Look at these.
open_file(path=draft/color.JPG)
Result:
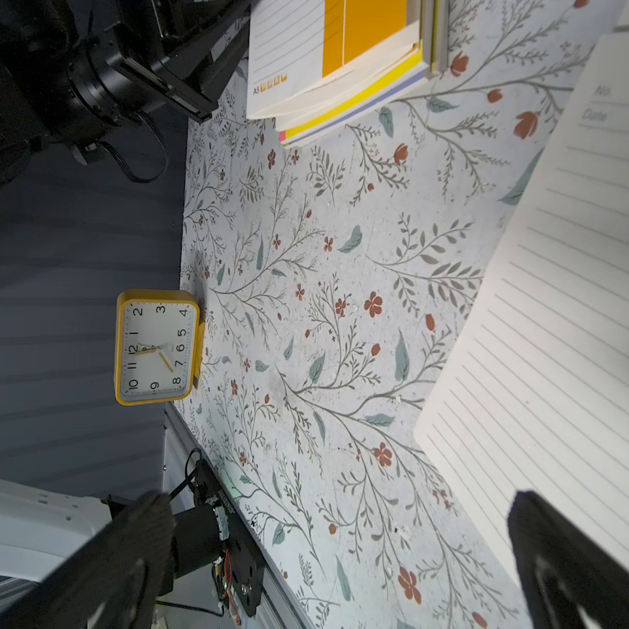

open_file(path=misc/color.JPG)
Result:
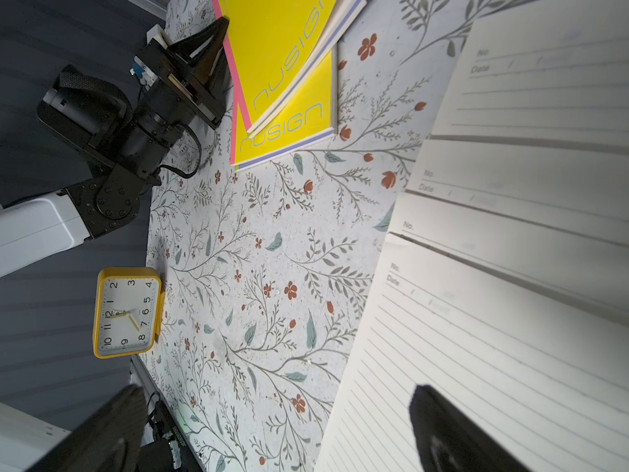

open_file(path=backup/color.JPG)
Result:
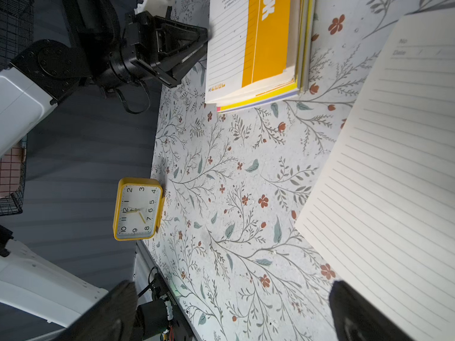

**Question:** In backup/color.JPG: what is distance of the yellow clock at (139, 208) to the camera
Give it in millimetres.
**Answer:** 510

